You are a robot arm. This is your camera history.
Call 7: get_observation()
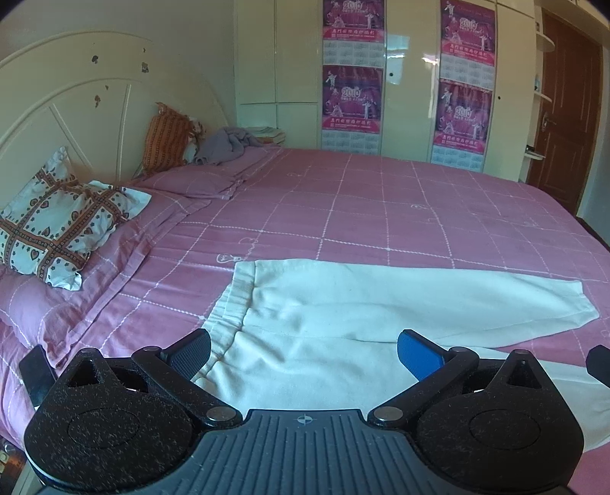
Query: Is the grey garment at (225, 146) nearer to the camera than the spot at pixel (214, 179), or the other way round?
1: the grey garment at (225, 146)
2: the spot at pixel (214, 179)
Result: 2: the spot at pixel (214, 179)
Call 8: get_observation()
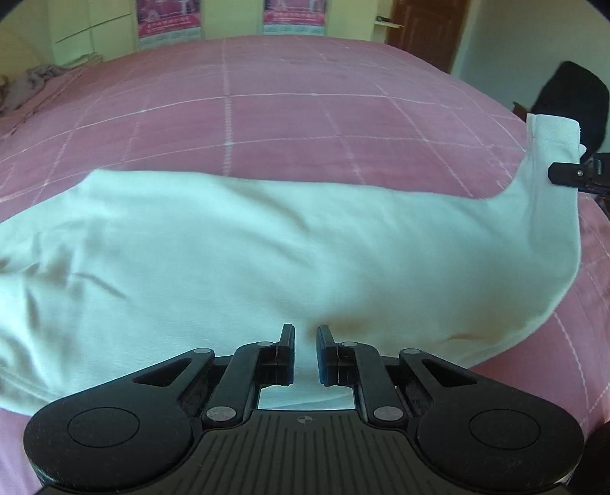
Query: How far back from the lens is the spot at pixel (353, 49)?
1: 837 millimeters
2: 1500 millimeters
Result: 1: 837 millimeters
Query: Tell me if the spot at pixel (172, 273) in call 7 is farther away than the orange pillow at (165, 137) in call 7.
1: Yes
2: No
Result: 2: No
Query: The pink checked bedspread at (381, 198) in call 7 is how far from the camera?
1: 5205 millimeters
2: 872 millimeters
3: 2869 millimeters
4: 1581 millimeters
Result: 2: 872 millimeters
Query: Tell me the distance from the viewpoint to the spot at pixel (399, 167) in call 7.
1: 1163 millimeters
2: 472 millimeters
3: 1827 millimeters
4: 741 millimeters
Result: 1: 1163 millimeters
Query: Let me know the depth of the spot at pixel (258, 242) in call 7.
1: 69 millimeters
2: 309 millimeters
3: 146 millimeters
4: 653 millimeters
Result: 4: 653 millimeters
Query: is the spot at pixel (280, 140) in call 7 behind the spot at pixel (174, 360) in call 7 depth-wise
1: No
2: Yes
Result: 2: Yes
